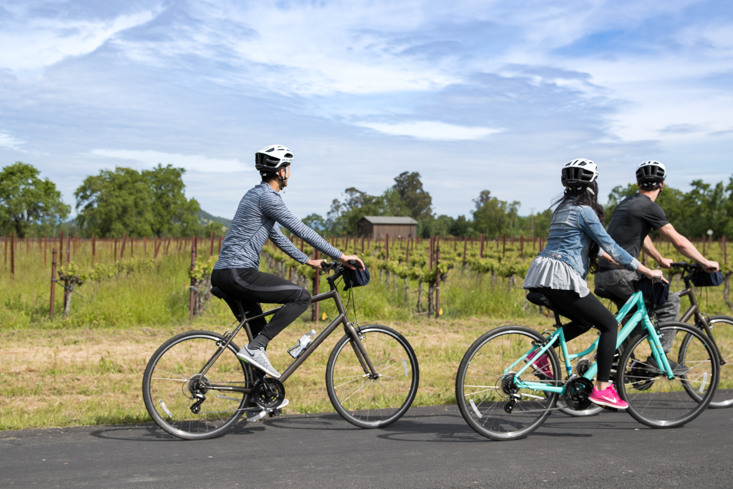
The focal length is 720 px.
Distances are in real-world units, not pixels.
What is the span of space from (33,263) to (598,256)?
16.4 meters

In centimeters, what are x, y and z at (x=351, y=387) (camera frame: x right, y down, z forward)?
(-11, 105, 526)

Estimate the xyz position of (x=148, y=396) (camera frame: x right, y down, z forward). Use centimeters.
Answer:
(-147, 103, 484)

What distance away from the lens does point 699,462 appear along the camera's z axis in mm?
4300

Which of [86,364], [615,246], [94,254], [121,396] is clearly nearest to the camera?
[615,246]

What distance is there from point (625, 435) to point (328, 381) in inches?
83.0

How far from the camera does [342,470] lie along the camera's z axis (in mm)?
4110

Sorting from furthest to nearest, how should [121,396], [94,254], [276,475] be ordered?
[94,254]
[121,396]
[276,475]

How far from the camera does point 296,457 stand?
437 cm

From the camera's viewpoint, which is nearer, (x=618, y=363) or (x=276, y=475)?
(x=276, y=475)

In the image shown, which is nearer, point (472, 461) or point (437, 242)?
point (472, 461)

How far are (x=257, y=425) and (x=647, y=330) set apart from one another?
2.96 meters

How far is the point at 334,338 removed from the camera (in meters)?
10.9

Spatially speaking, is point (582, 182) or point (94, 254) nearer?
point (582, 182)

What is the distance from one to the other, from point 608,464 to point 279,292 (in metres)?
2.37

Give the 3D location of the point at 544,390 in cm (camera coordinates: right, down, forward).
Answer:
(122, 100, 491)

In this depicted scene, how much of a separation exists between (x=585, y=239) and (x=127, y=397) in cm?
435

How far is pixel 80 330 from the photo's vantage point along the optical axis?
11.1 m

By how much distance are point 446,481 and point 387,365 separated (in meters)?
1.48

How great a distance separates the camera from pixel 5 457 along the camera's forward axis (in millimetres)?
4325

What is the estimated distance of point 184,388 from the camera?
490 centimetres

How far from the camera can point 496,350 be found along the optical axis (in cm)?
490

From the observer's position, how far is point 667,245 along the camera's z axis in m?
36.3
